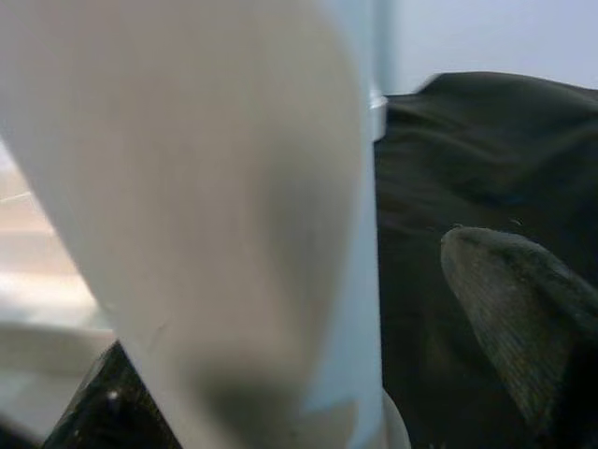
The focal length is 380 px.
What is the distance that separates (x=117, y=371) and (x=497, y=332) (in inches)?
2.80

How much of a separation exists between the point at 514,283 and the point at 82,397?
79mm

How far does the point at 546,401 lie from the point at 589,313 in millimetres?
17

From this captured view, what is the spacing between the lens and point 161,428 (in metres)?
0.064

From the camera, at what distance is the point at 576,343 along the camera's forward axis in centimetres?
6.0

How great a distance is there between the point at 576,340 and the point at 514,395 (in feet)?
0.057

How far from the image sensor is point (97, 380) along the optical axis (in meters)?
0.063

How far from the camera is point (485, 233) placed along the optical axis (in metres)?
0.088

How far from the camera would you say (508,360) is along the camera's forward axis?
0.072 meters

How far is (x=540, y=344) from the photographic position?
0.066 metres

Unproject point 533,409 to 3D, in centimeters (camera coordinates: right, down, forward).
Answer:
(4.1, 3.3, 6.5)

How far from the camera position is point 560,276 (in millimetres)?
71

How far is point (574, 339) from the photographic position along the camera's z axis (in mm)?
61

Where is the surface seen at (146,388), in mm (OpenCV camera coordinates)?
(-26, 29, 64)

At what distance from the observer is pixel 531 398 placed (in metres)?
0.066

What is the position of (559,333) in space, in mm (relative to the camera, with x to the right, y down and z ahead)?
(44, 19, 63)

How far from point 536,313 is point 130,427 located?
0.072 m
